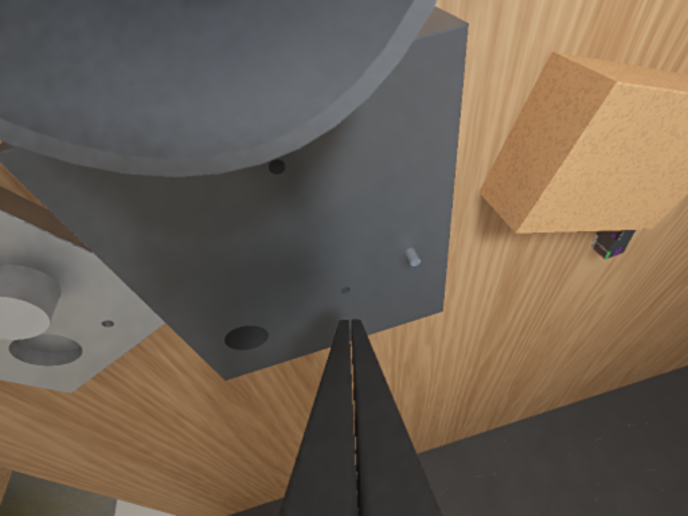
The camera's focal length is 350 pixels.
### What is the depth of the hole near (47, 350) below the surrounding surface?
1.0 cm

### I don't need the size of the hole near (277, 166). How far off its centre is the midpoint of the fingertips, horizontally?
5.5 cm

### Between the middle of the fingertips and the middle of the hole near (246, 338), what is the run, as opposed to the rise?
6.1 cm

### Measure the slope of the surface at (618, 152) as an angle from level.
0°

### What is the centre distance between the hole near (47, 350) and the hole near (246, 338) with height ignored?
12.6 cm

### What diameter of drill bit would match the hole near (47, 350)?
3.5 cm

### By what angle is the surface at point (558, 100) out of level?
90°

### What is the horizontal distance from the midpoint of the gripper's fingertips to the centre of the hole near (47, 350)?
18.3 cm

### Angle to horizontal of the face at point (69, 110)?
84°

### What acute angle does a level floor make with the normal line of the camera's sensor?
42°

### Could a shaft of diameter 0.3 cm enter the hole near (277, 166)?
yes

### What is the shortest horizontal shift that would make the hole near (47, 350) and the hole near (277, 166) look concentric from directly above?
19.7 cm

